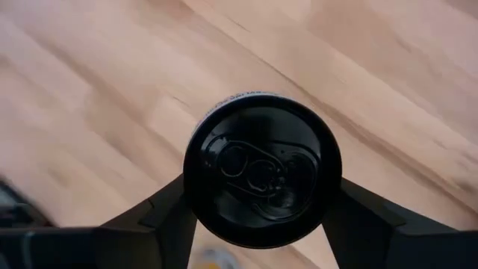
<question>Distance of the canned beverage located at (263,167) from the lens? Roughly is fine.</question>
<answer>8 centimeters</answer>
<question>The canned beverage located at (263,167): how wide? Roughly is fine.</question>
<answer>5 centimeters</answer>
